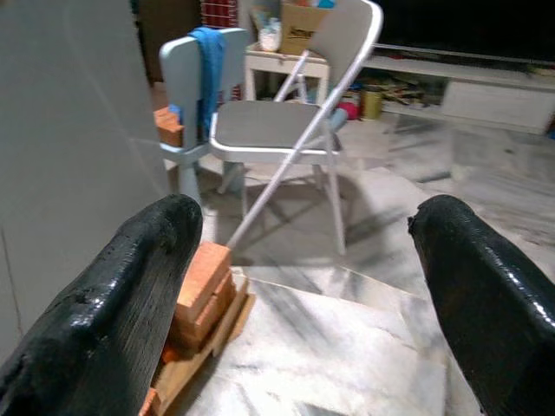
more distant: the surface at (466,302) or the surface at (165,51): The surface at (165,51)
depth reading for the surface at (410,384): 85 cm
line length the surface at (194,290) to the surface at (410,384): 57 cm
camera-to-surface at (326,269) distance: 112 cm
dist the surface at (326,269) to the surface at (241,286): 28 cm
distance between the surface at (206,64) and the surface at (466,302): 106 cm
